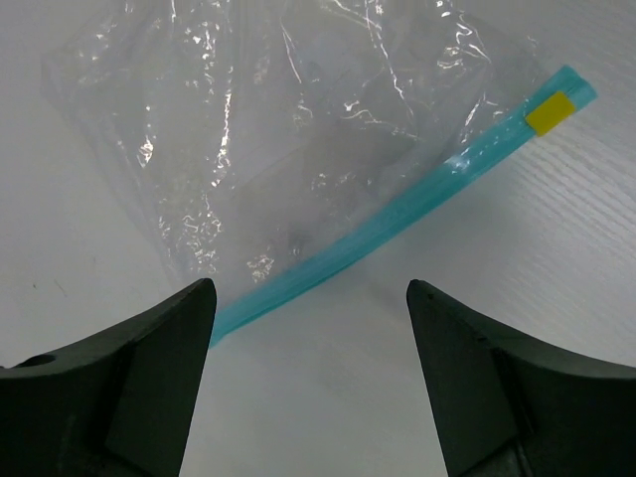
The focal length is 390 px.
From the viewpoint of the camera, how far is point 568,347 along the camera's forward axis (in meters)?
0.166

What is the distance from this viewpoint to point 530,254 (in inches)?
6.52

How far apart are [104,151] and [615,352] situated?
11.69 inches

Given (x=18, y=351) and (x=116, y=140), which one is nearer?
(x=116, y=140)

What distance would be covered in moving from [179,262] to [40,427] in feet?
0.629

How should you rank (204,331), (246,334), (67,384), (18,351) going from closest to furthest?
(67,384) < (204,331) < (246,334) < (18,351)

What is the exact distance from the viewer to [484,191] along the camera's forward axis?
0.168 meters

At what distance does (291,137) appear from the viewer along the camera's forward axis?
19.9cm

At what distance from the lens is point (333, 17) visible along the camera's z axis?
18.0cm

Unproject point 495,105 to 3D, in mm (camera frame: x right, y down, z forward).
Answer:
(74, -57, 161)

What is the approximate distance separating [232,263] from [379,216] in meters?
0.092

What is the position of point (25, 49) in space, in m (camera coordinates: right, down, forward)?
(-0.201, -0.132, 0.262)

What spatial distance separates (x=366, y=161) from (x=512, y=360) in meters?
0.127

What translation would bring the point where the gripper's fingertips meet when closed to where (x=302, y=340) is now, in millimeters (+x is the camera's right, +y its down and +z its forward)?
(-8, 36, 67)

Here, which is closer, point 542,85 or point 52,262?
point 542,85

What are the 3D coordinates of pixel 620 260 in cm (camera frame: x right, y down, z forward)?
(12.1, 0.8, 15.4)

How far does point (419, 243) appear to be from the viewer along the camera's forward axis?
0.601ft

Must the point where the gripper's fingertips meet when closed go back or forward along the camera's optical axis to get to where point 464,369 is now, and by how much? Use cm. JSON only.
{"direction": "back", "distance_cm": 5.4}

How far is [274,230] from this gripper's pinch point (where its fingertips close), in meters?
0.071

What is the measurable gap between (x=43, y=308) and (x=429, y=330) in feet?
1.018

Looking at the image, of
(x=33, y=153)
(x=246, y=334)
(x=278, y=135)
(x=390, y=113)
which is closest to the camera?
(x=390, y=113)

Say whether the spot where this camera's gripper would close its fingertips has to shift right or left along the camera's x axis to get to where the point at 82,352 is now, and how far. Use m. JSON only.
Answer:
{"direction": "left", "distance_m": 0.046}

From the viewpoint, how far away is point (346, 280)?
7.89 inches

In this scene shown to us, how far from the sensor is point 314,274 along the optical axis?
0.201m

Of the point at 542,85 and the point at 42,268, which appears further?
the point at 42,268

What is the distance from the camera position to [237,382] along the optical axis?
0.786 ft

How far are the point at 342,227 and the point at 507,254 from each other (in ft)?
0.253
